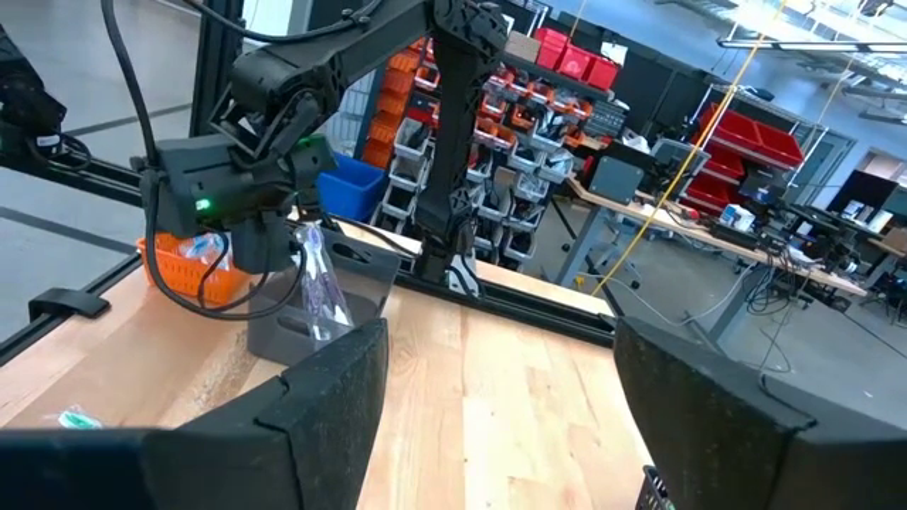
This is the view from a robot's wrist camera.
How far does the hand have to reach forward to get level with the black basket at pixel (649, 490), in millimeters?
250
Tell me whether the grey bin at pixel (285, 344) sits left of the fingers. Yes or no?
Yes
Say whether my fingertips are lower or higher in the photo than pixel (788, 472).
Higher
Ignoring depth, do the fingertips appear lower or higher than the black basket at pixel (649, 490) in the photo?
Higher
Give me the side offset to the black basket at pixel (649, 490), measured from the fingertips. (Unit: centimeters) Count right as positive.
18.2
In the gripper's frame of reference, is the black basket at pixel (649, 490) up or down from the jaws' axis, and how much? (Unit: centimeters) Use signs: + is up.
-32.4
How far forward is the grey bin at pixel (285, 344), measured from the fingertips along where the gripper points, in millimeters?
325
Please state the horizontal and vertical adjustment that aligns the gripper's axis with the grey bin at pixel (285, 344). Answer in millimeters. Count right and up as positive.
(-194, -201)
